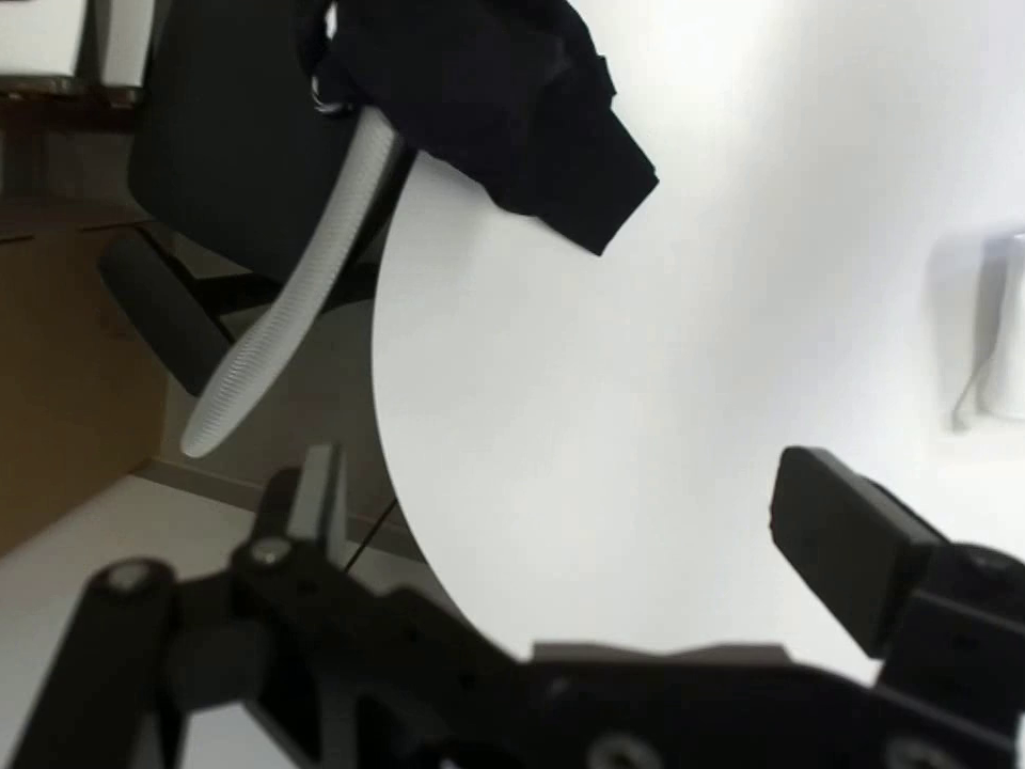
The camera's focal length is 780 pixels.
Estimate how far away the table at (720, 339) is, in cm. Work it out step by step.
True size ≈ 54.7 cm
Opposite edges: (374, 339), (967, 339)
Size in the image = 967 − 374 = 593 px
Depth = focal length × true size / size in the image = 780 × 54.7 / 593 = 71.9 cm
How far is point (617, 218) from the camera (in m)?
0.735
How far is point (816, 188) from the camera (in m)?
0.687
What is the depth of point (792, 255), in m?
0.707
